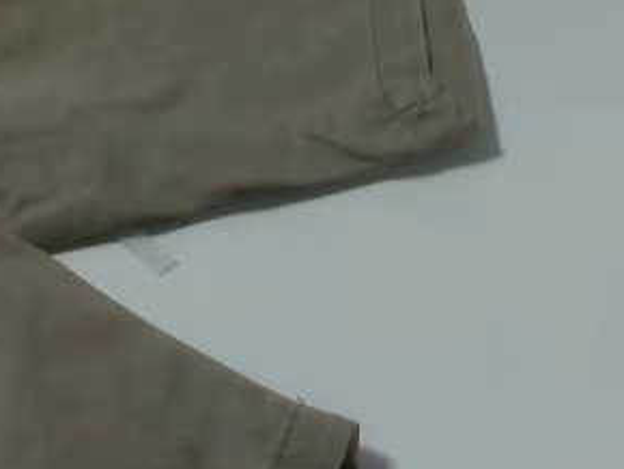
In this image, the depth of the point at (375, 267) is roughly 46.9 cm.
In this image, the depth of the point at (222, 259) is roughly 47.0 cm.
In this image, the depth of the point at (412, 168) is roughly 49.7 cm.
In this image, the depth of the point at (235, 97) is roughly 50.2 cm.
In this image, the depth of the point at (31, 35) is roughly 53.4 cm.
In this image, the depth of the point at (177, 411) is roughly 40.4 cm.
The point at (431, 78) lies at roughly 50.0 cm from the camera.
